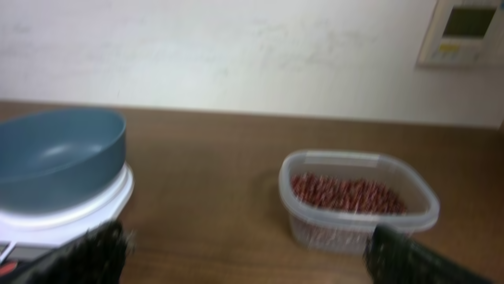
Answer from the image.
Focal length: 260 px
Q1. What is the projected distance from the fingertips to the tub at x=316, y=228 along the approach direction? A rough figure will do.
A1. roughly 0.13m

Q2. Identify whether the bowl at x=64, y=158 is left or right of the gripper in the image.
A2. left

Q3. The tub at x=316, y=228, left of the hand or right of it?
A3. right

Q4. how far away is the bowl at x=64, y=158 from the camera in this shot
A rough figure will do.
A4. roughly 0.36m

